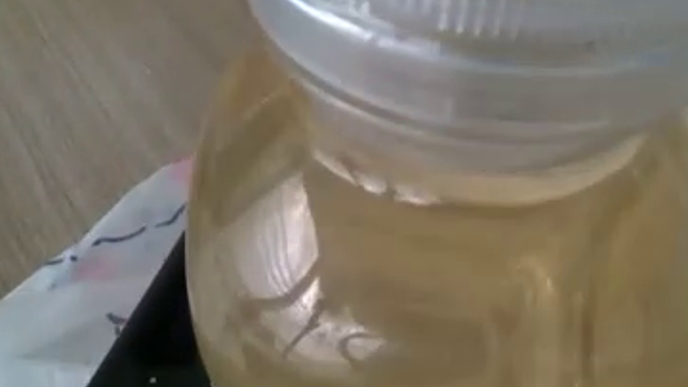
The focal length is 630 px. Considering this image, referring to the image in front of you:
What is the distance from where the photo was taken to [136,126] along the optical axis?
0.961ft

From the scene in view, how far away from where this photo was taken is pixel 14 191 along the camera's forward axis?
0.886ft

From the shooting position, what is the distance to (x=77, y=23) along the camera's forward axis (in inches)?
12.78

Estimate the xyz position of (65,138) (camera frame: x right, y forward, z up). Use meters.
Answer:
(-0.126, 0.287, 0.025)

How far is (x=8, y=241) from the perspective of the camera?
257 millimetres

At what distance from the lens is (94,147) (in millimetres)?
285

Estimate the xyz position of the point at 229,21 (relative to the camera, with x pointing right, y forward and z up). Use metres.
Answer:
(-0.060, 0.334, 0.091)

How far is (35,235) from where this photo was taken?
0.260 m

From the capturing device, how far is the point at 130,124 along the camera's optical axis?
0.962ft

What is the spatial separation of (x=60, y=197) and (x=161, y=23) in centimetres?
11.1

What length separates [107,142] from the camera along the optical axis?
0.287 m

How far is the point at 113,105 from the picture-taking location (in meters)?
0.298

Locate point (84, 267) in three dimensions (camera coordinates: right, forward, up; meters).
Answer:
(-0.072, 0.174, -0.021)
